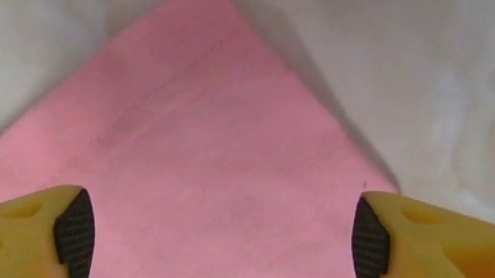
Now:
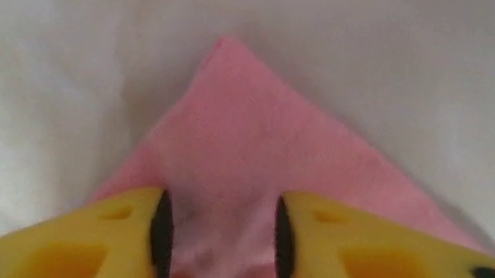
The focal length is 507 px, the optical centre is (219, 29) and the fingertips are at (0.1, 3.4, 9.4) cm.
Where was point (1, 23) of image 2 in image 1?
out of view
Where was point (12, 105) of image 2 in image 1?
[23, 33]
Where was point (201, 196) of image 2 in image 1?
[146, 101]
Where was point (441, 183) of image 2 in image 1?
[346, 108]
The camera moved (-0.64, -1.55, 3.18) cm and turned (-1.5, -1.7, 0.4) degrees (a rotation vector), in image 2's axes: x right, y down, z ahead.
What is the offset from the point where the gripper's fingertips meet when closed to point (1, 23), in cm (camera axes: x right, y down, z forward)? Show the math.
In image 1: out of view, so can't triangulate
Estimated depth ≈ 8.8 cm
Right of the camera = (x − centre x) × depth / focal length = (1 − 219) × 8.8 / 507 = -3.8 cm
Down from the camera = (y − centre y) × depth / focal length = (23 − 29) × 8.8 / 507 = -0.1 cm
Offset = (right, down, depth) − fingertips = (-3.8, -0.1, 8.8) − (0.1, 3.4, 9.4) = (-3.9, -3.5, -0.6) cm
Would closing now pinch that exact spot? no
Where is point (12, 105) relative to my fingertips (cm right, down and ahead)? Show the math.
In image 1: (23, 33)
Lens distortion: small
Corrected for the turn = (23, 33) rotated by (1.5, 1.7, -0.4) degrees = (40, 21)
Parallax in y = 21 − 105 = -84 px
Pixels from centre = 21 − 29 = -8 px
Depth = (focal length × move down − pixels from centre × move ahead) / parallax = (507 × (-1.55) − (-8) × 3.18) / (-84) = (-785.85 − (-25.44)) / (-84) = -760.41 / (-84) = 9.1 cm
Right of the camera = (x − centre x) × depth / focal length = (12 − 219) × 9.1 / 507 = -3.7 cm
Down from the camera = (y − centre y) × depth / focal length = (105 − 29) × 9.1 / 507 = 1.4 cm
Offset = (right, down, depth) − fingertips = (-3.7, 1.4, 9.1) − (0.1, 3.4, 9.4) = (-3.8, -2.0, -0.3) cm
Would closing now pinch that exact spot? no
